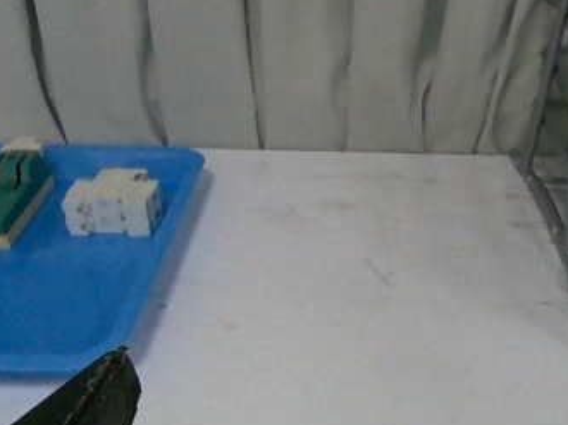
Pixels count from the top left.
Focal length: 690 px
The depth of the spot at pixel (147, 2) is 69 cm.
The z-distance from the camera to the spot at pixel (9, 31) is 71 cm.
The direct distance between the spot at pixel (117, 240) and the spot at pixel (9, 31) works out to 25 cm.
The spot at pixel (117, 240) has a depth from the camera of 63 cm.
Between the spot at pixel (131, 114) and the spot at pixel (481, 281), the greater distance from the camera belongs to the spot at pixel (131, 114).
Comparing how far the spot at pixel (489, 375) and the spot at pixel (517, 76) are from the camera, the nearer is the spot at pixel (489, 375).
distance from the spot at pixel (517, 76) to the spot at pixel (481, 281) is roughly 25 cm
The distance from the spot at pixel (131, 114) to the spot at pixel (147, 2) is 12 cm.
